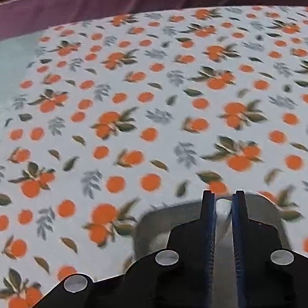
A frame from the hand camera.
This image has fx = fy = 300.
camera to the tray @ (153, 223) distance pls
0.249 metres

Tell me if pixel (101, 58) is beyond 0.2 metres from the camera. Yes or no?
yes

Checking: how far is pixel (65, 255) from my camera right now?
0.283 metres

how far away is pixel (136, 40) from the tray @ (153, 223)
0.360 metres

